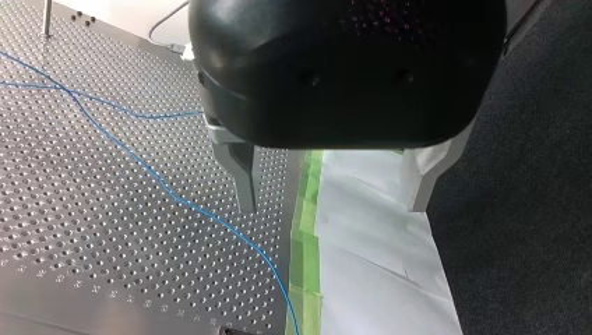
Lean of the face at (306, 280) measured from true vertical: 89°
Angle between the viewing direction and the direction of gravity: 57°
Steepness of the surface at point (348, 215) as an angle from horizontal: 2°
